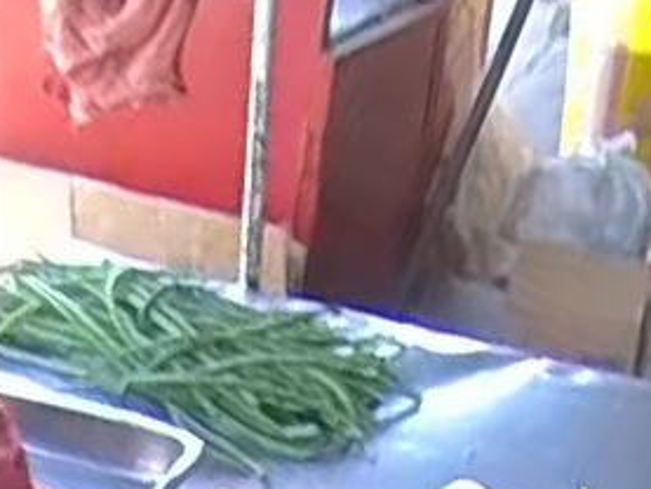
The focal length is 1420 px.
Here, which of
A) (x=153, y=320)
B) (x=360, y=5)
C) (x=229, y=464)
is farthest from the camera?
(x=360, y=5)

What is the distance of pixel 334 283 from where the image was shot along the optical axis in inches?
108.69

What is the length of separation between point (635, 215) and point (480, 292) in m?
0.437

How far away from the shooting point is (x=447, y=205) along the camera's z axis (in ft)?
8.590

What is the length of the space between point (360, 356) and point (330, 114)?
118.7cm

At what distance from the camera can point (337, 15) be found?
2.318 metres

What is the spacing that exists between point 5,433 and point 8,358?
297 millimetres

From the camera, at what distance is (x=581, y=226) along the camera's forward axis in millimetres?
2457

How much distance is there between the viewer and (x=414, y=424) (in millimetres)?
1255

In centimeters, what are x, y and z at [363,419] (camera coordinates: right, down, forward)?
(3.2, 15.0, 124.4)

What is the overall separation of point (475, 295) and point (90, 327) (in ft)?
5.349

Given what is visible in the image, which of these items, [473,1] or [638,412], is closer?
[638,412]

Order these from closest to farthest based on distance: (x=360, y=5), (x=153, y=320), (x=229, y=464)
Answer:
1. (x=229, y=464)
2. (x=153, y=320)
3. (x=360, y=5)

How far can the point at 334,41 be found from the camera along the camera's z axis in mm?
2351

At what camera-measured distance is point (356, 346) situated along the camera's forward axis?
52.91 inches

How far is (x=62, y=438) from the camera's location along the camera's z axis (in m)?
1.146

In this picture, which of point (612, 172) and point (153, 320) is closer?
point (153, 320)

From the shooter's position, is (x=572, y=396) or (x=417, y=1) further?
(x=417, y=1)

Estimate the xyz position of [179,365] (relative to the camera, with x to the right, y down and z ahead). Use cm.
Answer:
(-12.5, 10.3, 123.2)

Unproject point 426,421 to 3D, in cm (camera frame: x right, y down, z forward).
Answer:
(8.8, 15.3, 125.8)

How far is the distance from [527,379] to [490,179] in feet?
3.790

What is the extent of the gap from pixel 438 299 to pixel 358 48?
0.657 m

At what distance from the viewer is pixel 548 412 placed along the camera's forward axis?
129.3 cm
